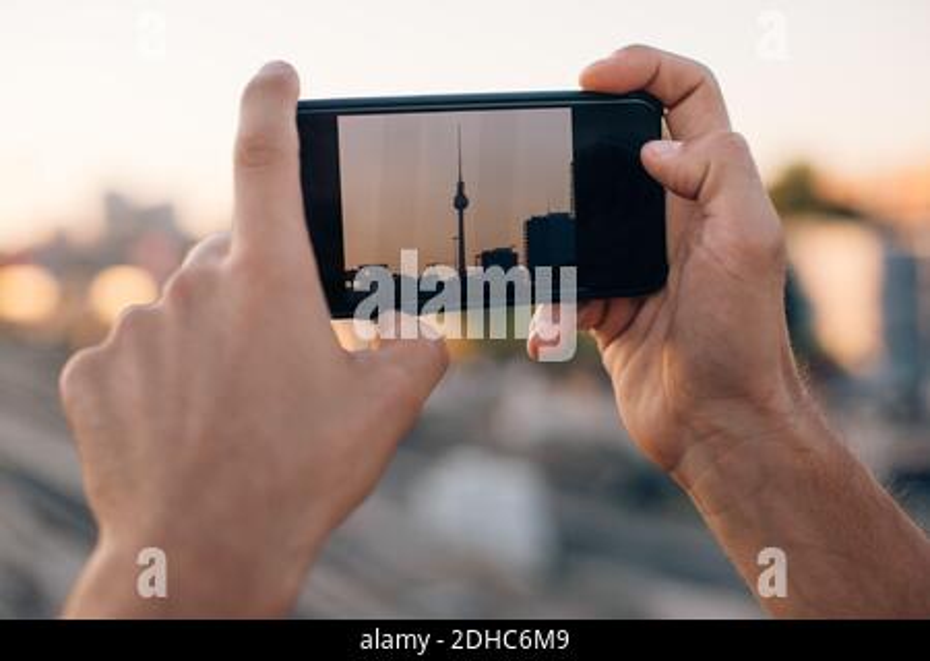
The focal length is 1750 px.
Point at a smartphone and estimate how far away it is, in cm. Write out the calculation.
Location: (480, 195)
Endpoints: (306, 195), (662, 199)
Apparent size = √((662 - 306)² + (199 - 195)²) = 356 px
True size ≈ 13.7 cm
Depth = focal length · true size / apparent size = 1750 · 13.7 / 356 = 67.3 cm
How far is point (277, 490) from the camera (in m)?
0.52
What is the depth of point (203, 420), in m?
0.52
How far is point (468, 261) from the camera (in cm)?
67.0
